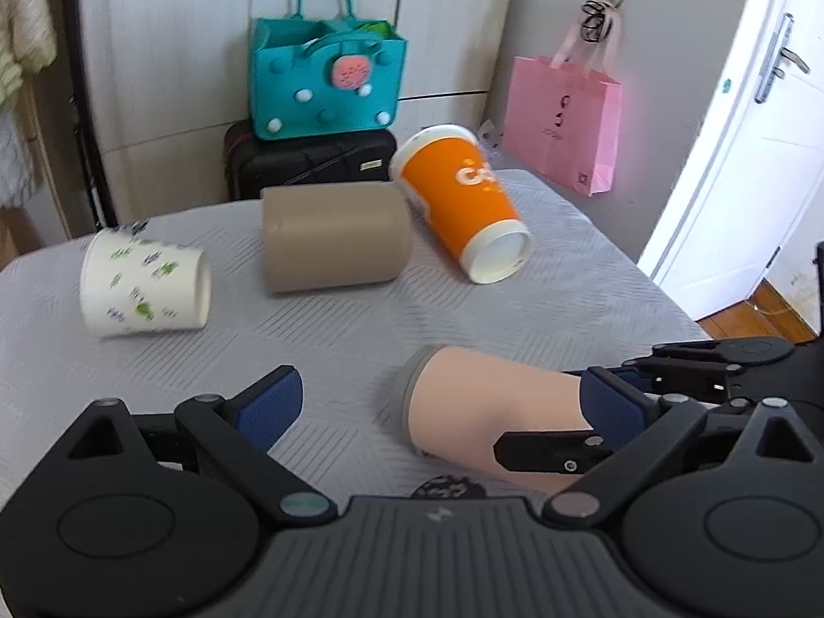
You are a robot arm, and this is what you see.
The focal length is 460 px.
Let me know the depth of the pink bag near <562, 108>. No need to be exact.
It's 0.98 metres away.

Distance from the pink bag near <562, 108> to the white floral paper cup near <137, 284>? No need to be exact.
It comes to 0.95 metres.

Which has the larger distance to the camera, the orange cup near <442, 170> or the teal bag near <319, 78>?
That would be the teal bag.

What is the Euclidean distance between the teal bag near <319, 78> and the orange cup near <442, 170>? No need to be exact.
approx 0.51 metres

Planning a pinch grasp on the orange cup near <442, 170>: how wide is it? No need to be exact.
I'd put it at 0.07 metres.

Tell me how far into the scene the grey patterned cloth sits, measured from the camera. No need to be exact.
It's roughly 0.38 metres from the lens.

